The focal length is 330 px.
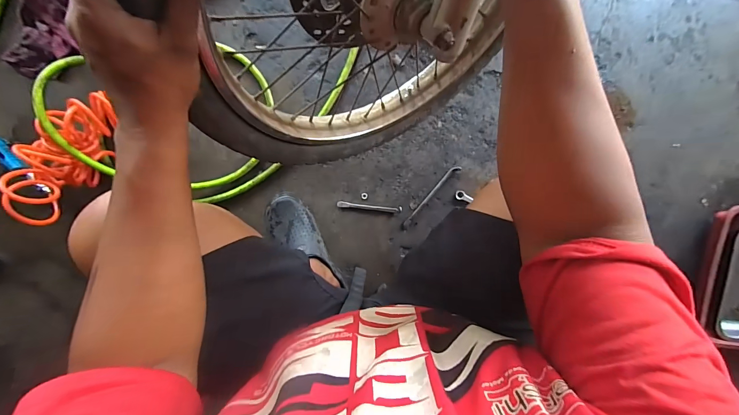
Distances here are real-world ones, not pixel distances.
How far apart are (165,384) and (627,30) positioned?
1.001 metres

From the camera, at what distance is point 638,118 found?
29.05 inches

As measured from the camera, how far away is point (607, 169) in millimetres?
247

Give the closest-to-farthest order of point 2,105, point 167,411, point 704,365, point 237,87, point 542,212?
point 704,365, point 167,411, point 542,212, point 237,87, point 2,105

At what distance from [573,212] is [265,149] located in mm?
348

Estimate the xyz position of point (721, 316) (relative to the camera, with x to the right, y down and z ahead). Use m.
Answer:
(0.797, 0.247, 0.745)

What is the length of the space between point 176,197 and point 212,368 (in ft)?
0.597

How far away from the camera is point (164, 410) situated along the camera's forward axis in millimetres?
232

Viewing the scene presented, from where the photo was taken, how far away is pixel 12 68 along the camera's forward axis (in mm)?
711

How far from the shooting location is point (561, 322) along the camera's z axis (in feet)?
0.771

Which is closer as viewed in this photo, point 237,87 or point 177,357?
point 177,357

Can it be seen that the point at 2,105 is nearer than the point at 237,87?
No

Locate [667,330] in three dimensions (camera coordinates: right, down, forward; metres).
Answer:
(0.183, 0.076, 0.202)

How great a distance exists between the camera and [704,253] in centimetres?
73.6

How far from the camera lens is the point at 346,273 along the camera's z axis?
740 mm

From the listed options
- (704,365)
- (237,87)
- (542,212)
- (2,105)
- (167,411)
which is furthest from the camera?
(2,105)

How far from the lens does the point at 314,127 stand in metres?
0.493

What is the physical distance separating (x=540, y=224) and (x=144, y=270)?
1.075 ft

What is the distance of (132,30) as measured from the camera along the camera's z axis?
22.7cm

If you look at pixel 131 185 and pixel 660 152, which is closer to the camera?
pixel 131 185

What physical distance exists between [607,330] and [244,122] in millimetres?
380

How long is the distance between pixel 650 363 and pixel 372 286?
580mm

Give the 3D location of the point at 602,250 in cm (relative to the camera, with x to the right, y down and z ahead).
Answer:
(16.8, 3.1, 23.7)
